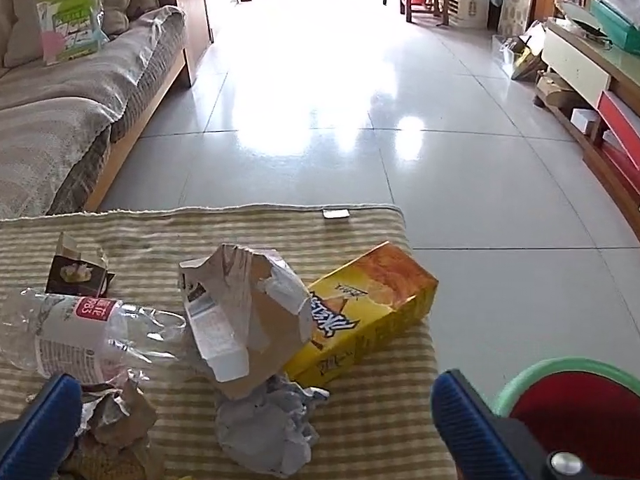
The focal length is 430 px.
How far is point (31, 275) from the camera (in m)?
0.388
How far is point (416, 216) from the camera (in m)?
1.067
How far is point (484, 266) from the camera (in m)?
0.923
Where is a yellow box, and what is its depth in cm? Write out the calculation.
Position in the image: (363, 304)
Edge pixels: (327, 275), (377, 349)
Span in pixels = √((377 - 327)² + (349 - 275)²) = 89 px
Real span ≈ 6.3 cm
Depth = focal length × real span / span in pixels = 430 × 6.3 / 89 = 30.4 cm
